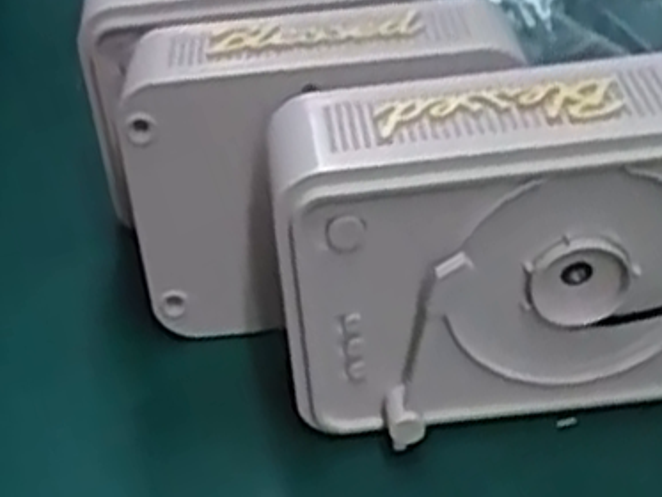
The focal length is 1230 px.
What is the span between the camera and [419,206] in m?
0.325

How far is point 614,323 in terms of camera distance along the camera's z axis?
1.159ft

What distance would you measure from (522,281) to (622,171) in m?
0.042

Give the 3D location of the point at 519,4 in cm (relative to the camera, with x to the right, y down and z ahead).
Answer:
(7.5, -9.7, 49.4)

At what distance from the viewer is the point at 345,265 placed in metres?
0.335

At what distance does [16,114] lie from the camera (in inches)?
22.20

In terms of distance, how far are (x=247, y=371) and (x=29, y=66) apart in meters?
0.197

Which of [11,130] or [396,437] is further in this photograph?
[11,130]

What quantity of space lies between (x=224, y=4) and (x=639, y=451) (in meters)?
0.194

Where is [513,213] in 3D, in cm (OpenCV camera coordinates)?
(4.8, -0.9, 32.8)

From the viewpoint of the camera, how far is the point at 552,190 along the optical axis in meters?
0.323

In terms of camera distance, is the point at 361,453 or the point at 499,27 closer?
the point at 361,453

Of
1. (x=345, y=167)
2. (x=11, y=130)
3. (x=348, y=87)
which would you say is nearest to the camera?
(x=345, y=167)

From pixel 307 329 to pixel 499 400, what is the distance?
0.063 metres

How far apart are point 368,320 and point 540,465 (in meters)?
0.070

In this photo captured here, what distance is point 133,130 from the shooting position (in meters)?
0.371

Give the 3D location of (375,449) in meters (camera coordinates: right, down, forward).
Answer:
(0.013, 0.061, 0.373)

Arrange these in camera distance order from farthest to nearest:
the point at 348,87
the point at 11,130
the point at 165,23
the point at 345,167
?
the point at 11,130, the point at 165,23, the point at 348,87, the point at 345,167

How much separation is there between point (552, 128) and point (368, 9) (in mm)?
86

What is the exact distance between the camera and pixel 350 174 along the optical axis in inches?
12.52

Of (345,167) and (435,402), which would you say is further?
(435,402)

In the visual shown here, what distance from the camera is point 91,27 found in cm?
40.1

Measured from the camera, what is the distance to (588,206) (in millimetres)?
330
